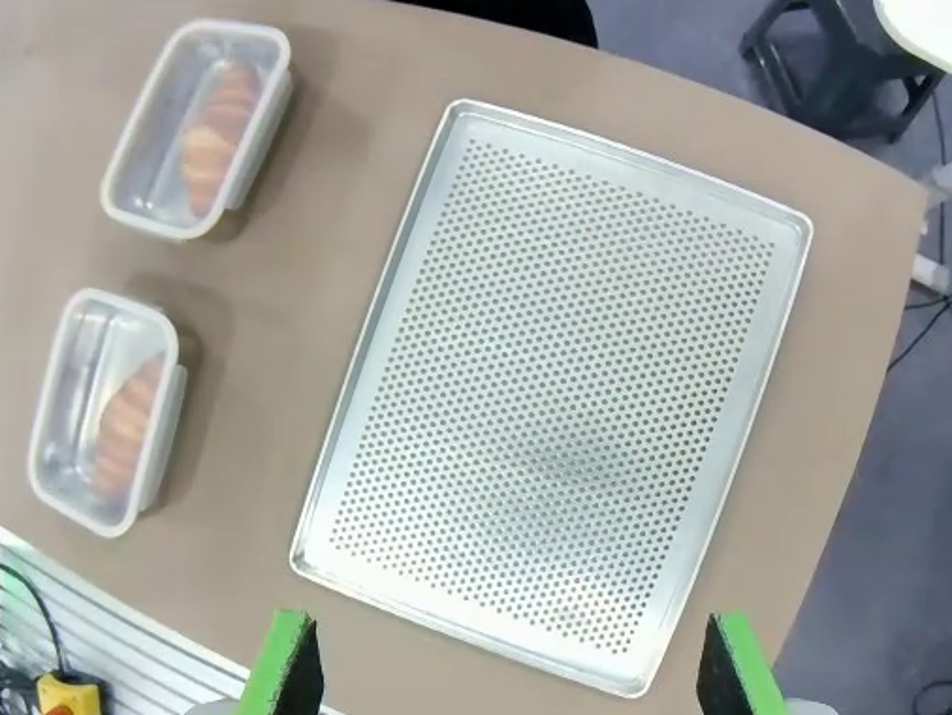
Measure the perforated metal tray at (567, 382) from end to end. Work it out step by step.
Physical span ≈ 41.3 cm
Edges: (463, 640), (638, 151)
Span in the image = √((638 - 463)² + (640 - 151)²) = 519 px
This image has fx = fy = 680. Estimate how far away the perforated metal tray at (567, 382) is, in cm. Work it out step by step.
Distance = focal length × physical span / span in the image = 680 × 41.3 / 519 = 54.1 cm
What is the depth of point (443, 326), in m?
0.524
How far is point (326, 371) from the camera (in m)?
0.535
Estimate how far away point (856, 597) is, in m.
1.375
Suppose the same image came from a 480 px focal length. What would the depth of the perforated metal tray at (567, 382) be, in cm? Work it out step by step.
Distance = focal length × physical span / span in the image = 480 × 41.3 / 519 = 38.2 cm
